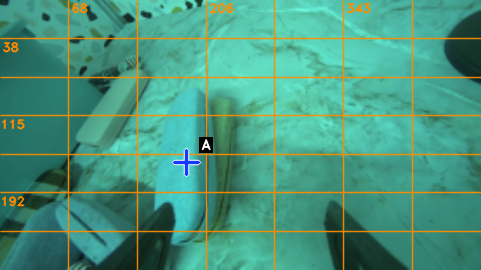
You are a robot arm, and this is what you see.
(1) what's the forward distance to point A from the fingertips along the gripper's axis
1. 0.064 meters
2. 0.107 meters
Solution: 1. 0.064 meters
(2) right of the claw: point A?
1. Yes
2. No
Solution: 2. No
